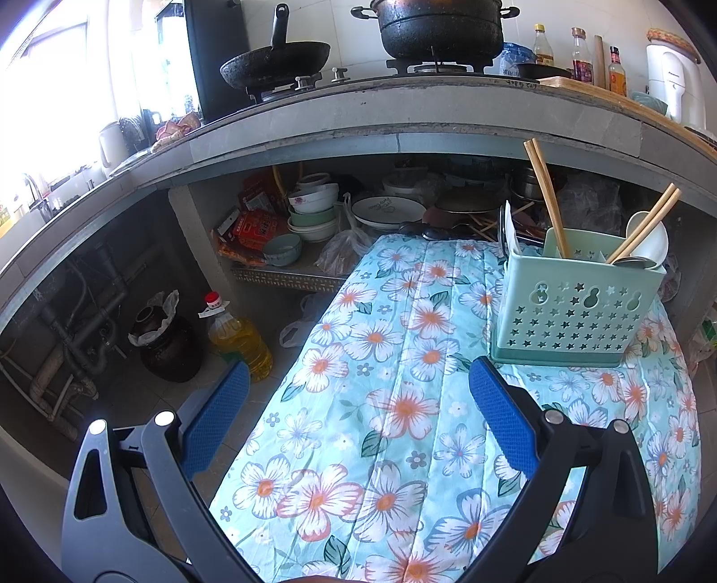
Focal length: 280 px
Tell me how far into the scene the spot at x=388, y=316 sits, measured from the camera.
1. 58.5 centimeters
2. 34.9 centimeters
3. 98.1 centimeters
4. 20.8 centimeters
2
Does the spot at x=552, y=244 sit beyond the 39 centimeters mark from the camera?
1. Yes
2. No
2
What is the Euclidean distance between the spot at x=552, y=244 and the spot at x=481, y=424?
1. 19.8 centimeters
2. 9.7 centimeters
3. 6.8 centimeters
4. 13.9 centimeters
1
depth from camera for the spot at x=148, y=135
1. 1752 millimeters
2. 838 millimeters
2
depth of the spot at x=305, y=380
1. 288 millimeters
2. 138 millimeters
1
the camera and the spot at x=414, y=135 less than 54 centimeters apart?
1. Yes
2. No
1
